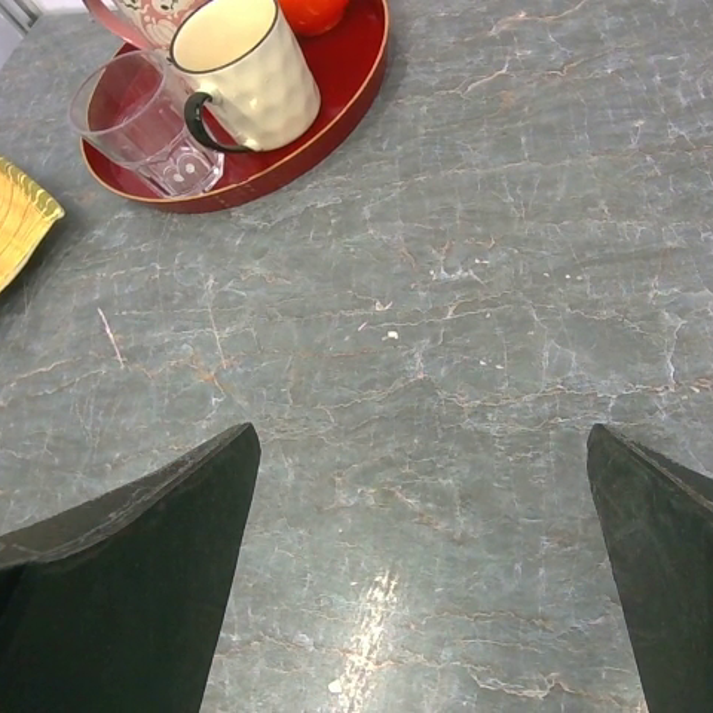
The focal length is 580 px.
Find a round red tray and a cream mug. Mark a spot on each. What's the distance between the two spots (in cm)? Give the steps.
Round red tray: pixel (348, 55), depth ≈ 50.7 cm
Cream mug: pixel (235, 51), depth ≈ 43.0 cm
Offset across the image ≈ 8.2 cm
Depth offset = 50.7 − 43.0 = 7.7 cm
Total distance = √(offset across the image² + depth offset²) = √(8.2² + 7.7²) = 11.2 cm
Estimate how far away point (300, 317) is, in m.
0.41
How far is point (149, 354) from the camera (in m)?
0.43
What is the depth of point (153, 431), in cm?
39.6
